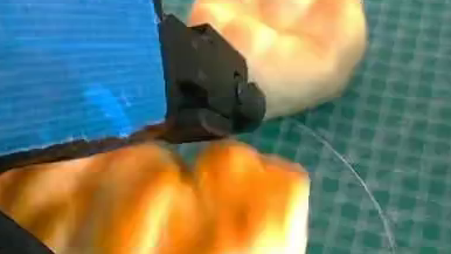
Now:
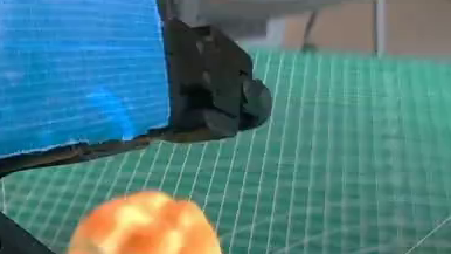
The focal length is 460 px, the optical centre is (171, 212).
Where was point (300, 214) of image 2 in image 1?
out of view
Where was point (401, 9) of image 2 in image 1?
out of view
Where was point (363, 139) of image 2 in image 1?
out of view
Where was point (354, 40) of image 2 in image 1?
out of view
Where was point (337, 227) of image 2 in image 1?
out of view
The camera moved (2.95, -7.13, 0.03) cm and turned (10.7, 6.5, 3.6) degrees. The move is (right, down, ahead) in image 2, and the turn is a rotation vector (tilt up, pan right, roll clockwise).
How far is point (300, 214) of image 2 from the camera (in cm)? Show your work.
Same point in image 1: out of view, so can't triangulate
Depth ≈ 24.9 cm
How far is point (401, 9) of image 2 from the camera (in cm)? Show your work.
Same point in image 1: out of view, so can't triangulate
Depth ≈ 163.9 cm
